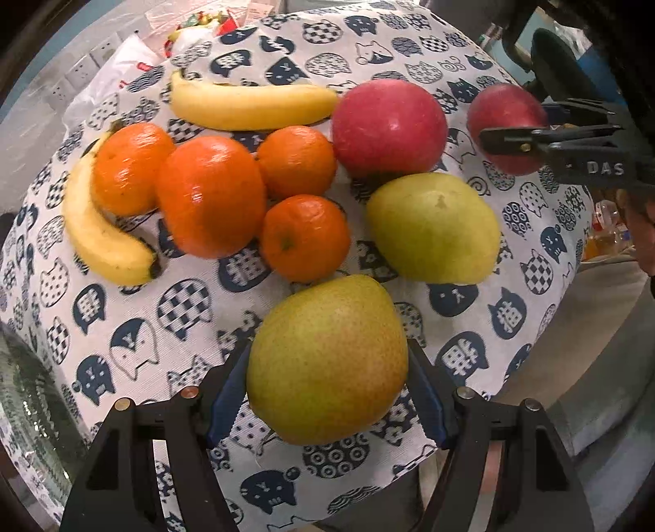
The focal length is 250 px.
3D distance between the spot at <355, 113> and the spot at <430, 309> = 13 centimeters
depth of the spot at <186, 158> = 10 centimeters
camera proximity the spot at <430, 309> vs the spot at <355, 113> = the spot at <355, 113>
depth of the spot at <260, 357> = 9 centimeters
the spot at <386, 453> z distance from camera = 12 centimeters
